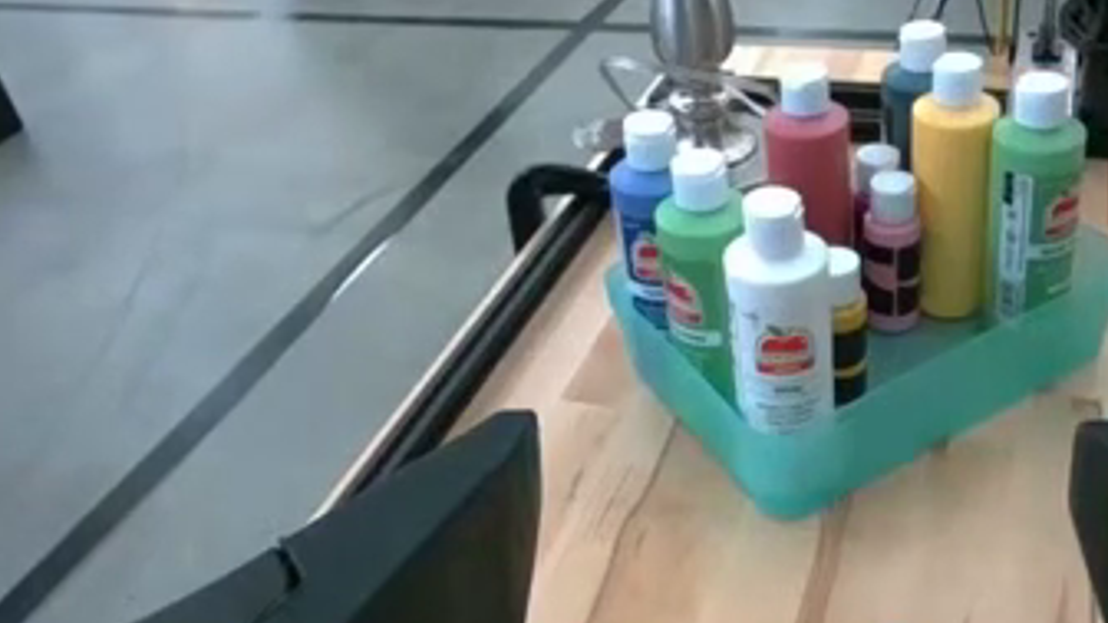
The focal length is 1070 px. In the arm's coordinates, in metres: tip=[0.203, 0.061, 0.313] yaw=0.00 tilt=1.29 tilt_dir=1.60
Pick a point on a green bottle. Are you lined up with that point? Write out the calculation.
Green bottle: pixel (1037, 166)
Going straight down, the gripper lands: below the picture
Error right in the picture ≈ 0.126 m
Error up in the picture ≈ 0.376 m
Picture right, in the arm's axes = (cos(yaw), sin(yaw)) = (cos(0.00), sin(0.00)) = (1.000, 0.000)
Picture up, in the arm's axes = (-sin(yaw), cos(yaw)) = (0.000, 1.000)
Move = error right × picture right + error up × picture up = 0.126 × (1.000, 0.000) + 0.376 × (0.000, 1.000) = (0.126, 0.376) m
Goal = tip + move = (0.203, 0.061) + (0.126, 0.376) = (0.329, 0.437) m
Distance to move = √(0.126² + 0.376²) = 0.397 m
Lined up (within 0.02 m)? 0.397 ≥ 0.02, so no
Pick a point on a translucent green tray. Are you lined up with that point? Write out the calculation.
Translucent green tray: pixel (954, 367)
Going straight down, the gripper lands: below the picture
Error right in the picture ≈ 0.074 m
Error up in the picture ≈ 0.298 m
Picture right, in the arm's axes = (cos(yaw), sin(yaw)) = (cos(0.00), sin(0.00)) = (1.000, 0.000)
Picture up, in the arm's axes = (-sin(yaw), cos(yaw)) = (0.000, 1.000)
Move = error right × picture right + error up × picture up = 0.074 × (1.000, 0.000) + 0.298 × (0.000, 1.000) = (0.074, 0.298) m
Goal = tip + move = (0.203, 0.061) + (0.074, 0.298) = (0.277, 0.359) m
Distance to move = √(0.074² + 0.298²) = 0.307 m
Lined up (within 0.02 m)? 0.307 ≥ 0.02, so no
